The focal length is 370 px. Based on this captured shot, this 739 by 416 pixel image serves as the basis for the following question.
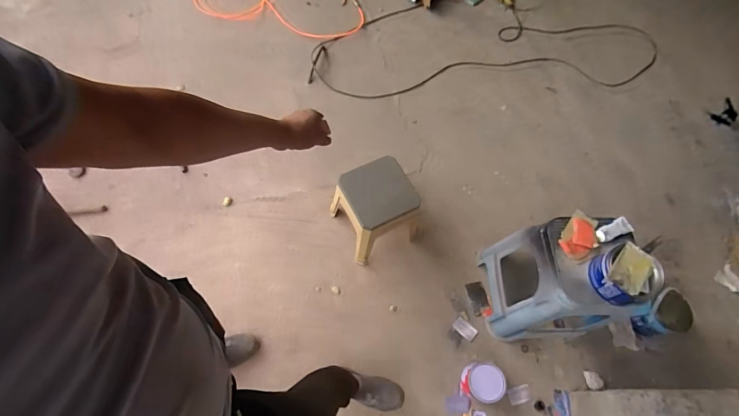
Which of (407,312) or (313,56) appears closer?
(407,312)

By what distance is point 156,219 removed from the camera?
1484mm

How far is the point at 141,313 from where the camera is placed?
304 millimetres

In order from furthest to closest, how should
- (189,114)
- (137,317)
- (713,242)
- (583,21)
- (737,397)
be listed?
(583,21)
(713,242)
(737,397)
(189,114)
(137,317)

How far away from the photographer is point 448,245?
1.571m

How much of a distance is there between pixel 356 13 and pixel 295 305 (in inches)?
65.29

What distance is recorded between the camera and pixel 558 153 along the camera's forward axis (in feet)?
5.806

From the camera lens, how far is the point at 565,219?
1.132 meters

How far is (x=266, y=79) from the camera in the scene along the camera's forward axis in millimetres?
1816

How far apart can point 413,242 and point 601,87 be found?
4.275 feet

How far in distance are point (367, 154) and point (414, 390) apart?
1.032 metres

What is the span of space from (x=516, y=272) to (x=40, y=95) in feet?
5.195

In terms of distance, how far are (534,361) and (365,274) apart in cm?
70.9

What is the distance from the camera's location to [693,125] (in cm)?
177.4

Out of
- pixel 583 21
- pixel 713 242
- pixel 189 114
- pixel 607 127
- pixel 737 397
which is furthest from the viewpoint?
pixel 583 21

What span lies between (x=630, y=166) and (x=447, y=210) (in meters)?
0.898

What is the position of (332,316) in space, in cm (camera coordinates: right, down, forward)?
(-14.1, 41.7, 142.8)

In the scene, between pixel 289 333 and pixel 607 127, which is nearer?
pixel 289 333

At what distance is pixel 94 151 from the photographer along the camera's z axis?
0.395 metres

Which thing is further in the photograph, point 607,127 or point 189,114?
point 607,127

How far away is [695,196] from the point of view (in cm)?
162.7

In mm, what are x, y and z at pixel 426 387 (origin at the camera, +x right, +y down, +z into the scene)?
(204, 639, 1321)

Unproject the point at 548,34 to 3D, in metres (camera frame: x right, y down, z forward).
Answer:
(0.965, -0.936, 2.002)
